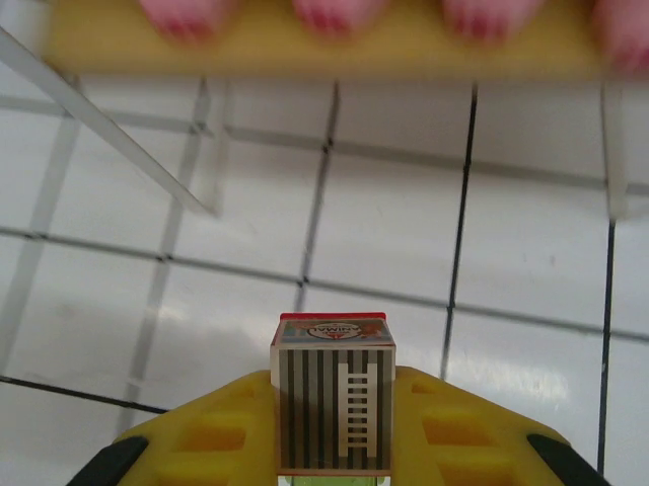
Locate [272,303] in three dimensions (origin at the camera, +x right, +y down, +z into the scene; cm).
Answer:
(-3.5, 3.8, 27.3)

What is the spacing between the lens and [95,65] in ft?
0.428

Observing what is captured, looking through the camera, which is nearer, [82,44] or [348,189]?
[82,44]

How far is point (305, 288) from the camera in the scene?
27.3 cm

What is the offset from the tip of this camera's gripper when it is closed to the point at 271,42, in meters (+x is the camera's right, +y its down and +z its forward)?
(-0.019, -0.100, 0.034)

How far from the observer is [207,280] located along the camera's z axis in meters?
0.278

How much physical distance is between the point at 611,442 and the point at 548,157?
0.188 meters

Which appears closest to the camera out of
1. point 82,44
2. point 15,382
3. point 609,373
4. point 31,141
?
point 82,44

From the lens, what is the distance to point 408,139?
0.288m

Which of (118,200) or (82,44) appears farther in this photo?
(118,200)

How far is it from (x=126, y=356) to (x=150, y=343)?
0.062 feet

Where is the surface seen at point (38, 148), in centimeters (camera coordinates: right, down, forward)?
(-22.0, -7.6, 30.5)

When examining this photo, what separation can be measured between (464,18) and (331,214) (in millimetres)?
175

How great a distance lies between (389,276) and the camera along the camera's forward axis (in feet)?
0.890

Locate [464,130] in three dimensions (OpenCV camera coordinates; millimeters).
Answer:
(101, -84, 287)

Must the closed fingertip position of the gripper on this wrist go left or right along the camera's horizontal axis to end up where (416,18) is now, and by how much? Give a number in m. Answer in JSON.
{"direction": "right", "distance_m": 0.027}

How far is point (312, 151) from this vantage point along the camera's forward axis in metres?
0.291

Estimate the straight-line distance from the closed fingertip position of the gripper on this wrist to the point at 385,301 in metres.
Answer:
0.180

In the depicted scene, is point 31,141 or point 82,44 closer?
point 82,44

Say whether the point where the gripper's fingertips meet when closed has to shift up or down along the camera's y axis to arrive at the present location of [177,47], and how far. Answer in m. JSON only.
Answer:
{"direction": "up", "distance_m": 0.099}

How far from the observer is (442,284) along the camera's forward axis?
0.880 ft

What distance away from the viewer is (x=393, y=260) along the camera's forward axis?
0.896 feet

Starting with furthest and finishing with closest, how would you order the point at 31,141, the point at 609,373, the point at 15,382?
1. the point at 31,141
2. the point at 15,382
3. the point at 609,373

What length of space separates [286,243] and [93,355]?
0.503 ft

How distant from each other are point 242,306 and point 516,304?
0.183m

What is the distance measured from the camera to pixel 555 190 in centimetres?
27.5

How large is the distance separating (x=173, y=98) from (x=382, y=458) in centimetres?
30.3
